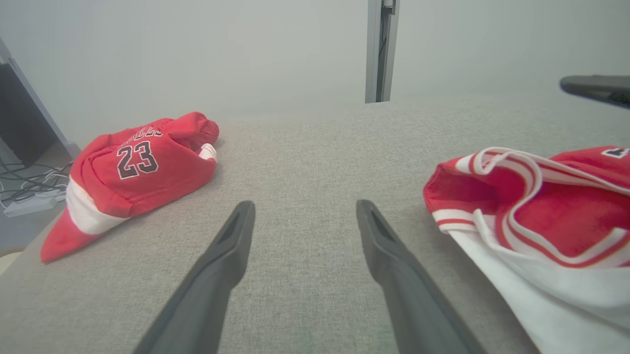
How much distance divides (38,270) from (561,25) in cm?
107.6

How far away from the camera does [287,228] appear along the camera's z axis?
0.699 feet

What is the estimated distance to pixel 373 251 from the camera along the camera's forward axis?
0.082 m

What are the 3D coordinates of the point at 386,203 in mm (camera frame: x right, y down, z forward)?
(62, 24, 223)

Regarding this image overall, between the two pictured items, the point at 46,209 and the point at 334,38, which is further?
the point at 46,209

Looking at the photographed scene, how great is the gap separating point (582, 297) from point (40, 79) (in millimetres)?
1105

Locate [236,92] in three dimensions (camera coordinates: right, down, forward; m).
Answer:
(-0.218, -0.237, 0.712)

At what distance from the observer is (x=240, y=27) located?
0.613 metres

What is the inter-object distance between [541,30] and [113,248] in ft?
3.165

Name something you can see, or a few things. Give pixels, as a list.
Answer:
- jersey [549, 219]

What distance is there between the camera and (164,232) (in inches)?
8.86

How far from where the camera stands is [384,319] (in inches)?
6.20

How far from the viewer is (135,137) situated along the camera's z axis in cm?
23.6

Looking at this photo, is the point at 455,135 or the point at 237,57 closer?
the point at 455,135

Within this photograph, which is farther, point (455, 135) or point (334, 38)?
point (334, 38)

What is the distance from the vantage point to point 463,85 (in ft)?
2.346

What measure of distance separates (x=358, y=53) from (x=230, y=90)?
1.185 feet

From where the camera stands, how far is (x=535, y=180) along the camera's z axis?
146 millimetres
